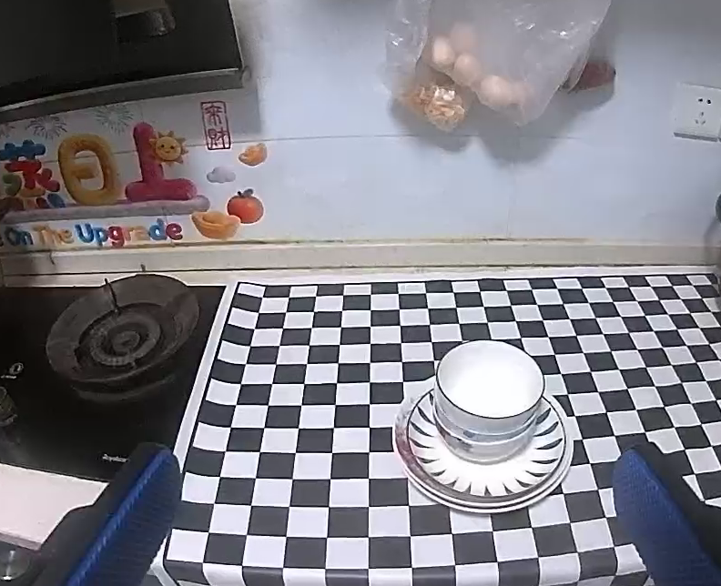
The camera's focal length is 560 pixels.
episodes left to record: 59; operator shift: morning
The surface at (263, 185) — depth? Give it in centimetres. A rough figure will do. From the lens, the surface at (263, 185) is about 88 cm away.
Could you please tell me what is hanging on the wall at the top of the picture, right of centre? It is a clear plastic bag with what look like eggs inside.
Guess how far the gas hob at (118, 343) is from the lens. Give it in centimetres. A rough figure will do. The camera is separated from the gas hob at (118, 343) by 78 cm.
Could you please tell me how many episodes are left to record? 59 episodes
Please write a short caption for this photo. Stacked dishes on a kitchen counter
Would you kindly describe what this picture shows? A kitchen counter with a checkered covering holds white bowls stacked on patterned plates, beside a black gas stove, with colourful stickers and a hanging plastic bag on the wall behind and two blue-and-black gripper fingers at the lower edges.
